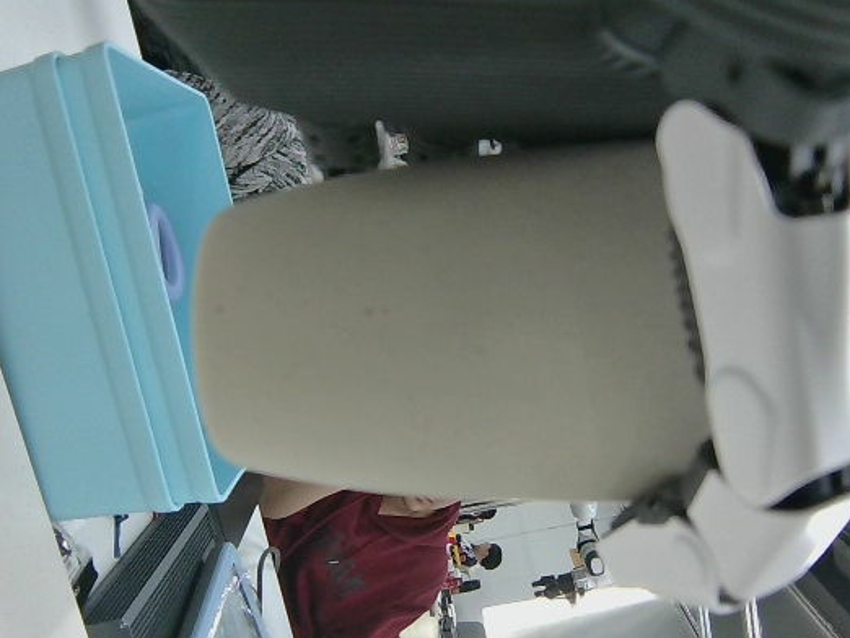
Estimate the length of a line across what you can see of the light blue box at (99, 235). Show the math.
Physical span ≈ 31.3 cm
Edge pixels: (50, 54), (174, 508)
Apparent span = √((174 - 50)² + (508 - 54)²) = 471 px
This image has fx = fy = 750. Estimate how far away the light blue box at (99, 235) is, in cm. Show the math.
Depth = focal length · physical span / apparent span = 750 · 31.3 / 471 = 49.8 cm
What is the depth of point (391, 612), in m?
1.654
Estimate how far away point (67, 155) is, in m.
0.492
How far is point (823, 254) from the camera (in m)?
0.082
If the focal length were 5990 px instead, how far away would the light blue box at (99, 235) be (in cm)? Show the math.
Depth = focal length · physical span / apparent span = 5990 · 31.3 / 471 = 398.1 cm
